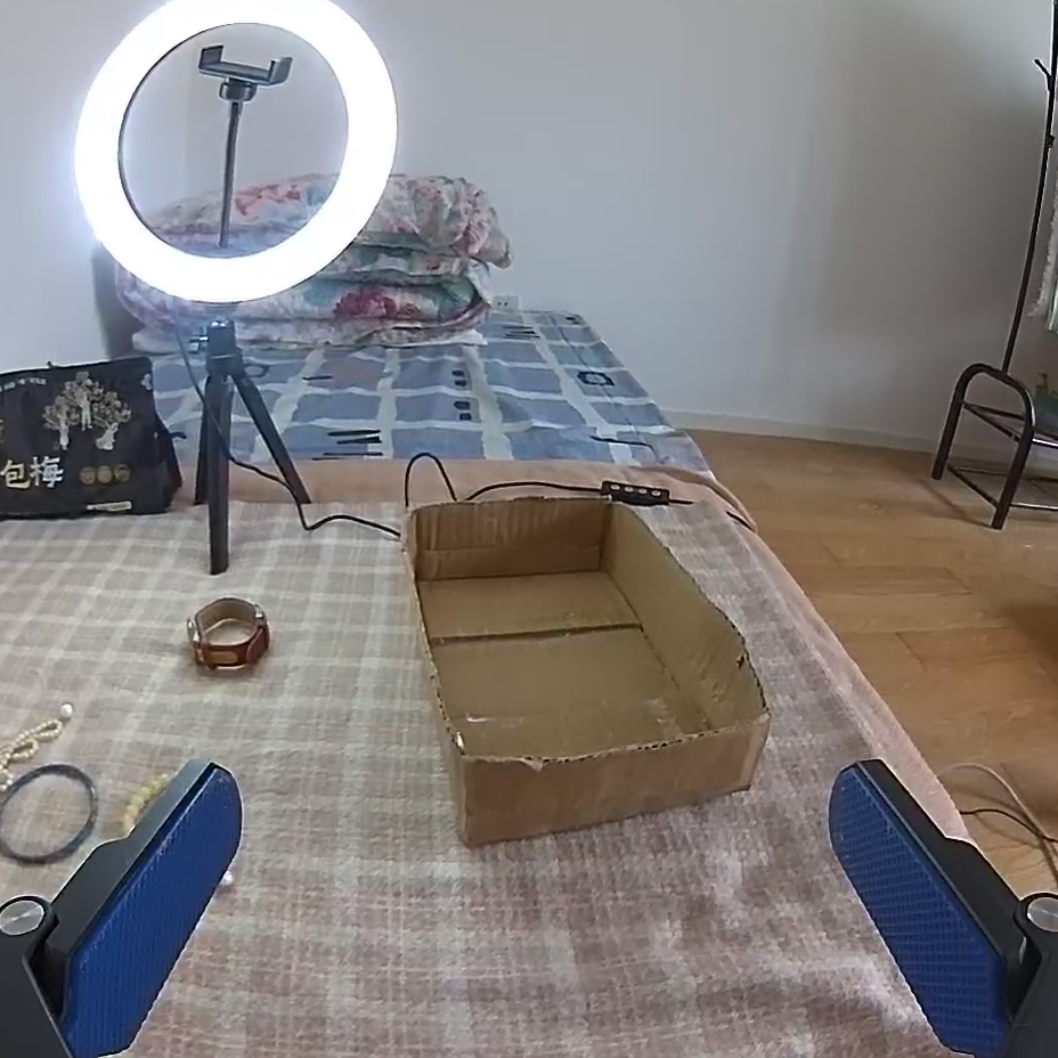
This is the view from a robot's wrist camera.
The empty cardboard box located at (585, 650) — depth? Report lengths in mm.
472
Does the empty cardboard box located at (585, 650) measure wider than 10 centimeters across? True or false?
true
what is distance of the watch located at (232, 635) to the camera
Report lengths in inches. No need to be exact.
18
